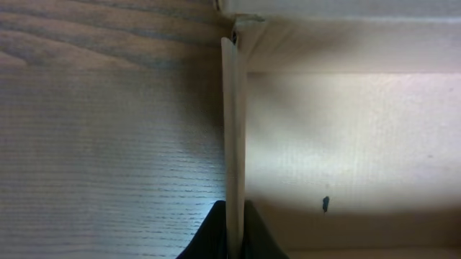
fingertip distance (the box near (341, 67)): 12.1 centimetres
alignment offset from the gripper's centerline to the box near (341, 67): right: 7.3 centimetres / up: 4.2 centimetres
